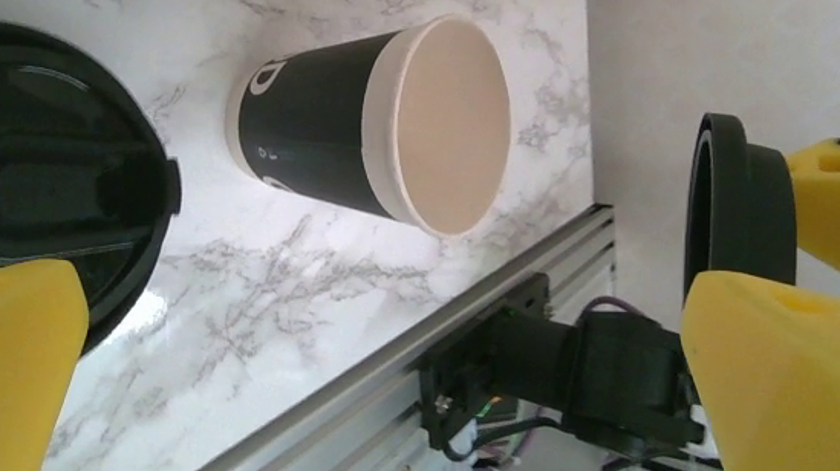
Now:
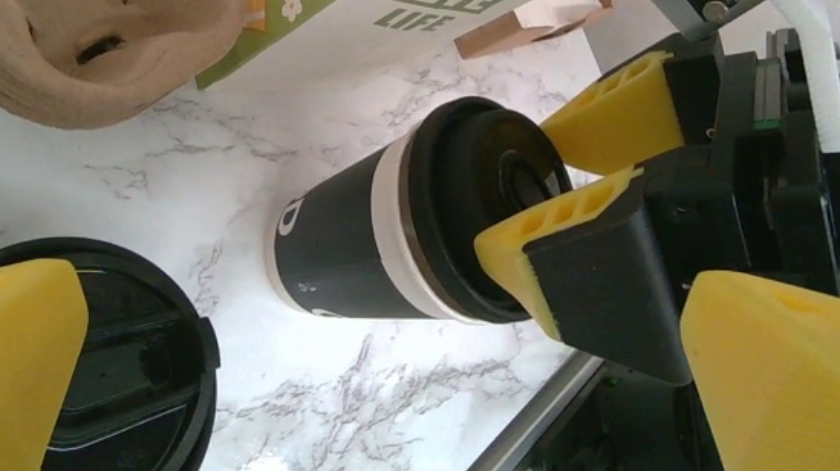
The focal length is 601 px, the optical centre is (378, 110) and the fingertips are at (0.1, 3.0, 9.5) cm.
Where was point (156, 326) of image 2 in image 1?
[119, 154]
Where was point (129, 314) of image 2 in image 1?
[92, 133]
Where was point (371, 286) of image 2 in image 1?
[338, 170]
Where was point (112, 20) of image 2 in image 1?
out of view
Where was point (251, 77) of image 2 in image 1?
out of view
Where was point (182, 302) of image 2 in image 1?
[150, 135]
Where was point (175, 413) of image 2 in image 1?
[121, 250]
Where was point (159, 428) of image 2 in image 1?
[102, 262]
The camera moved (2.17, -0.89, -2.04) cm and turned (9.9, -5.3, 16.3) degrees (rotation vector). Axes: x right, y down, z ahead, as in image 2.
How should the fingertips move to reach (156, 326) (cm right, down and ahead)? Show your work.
Match in image 1: (119, 154)
Lens distortion: small
With the camera's turn undone = (119, 154) rotated by (-9.9, 5.3, -16.3) degrees = (211, 321)
Shift in x = 211 - 156 = 55 px
Pixels from centre = 211 - 378 = -167 px
Depth = (focal length * move right - pixels from centre * move ahead) / shift = (601 * 2.17 - (-167) * (-2.04)) / 55 = (1304.17 - 340.68) / 55 = 963.49 / 55 = 17.5 cm
Right of the camera = (x - centre x) * depth / focal length = (156 - 378) * 17.5 / 601 = -6.5 cm
Down from the camera = (y - centre y) * depth / focal length = (326 - 110) * 17.5 / 601 = 6.3 cm
Offset = (right, down, depth) - fingertips = (-6.5, 6.3, 17.5) - (0.1, 3.0, 9.5) = (-6.6, 3.3, 8.0) cm
Would the fingertips close on that exact spot? no
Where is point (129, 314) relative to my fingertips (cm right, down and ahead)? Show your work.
Match in image 1: (92, 133)
Lens distortion: small
With the camera's turn undone = (92, 133) rotated by (-9.9, 5.3, -16.3) degrees = (181, 307)
Shift in x = 181 - 129 = 52 px
Pixels from centre = 181 - 378 = -197 px
Depth = (focal length * move right - pixels from centre * move ahead) / shift = (601 * 2.17 - (-197) * (-2.04)) / 52 = (1304.17 - 401.88) / 52 = 902.29 / 52 = 17.4 cm
Right of the camera = (x - centre x) * depth / focal length = (129 - 378) * 17.4 / 601 = -7.2 cm
Down from the camera = (y - centre y) * depth / focal length = (314 - 110) * 17.4 / 601 = 5.9 cm
Offset = (right, down, depth) - fingertips = (-7.2, 5.9, 17.4) - (0.1, 3.0, 9.5) = (-7.3, 2.9, 7.9) cm
Would the fingertips close on that exact spot? no
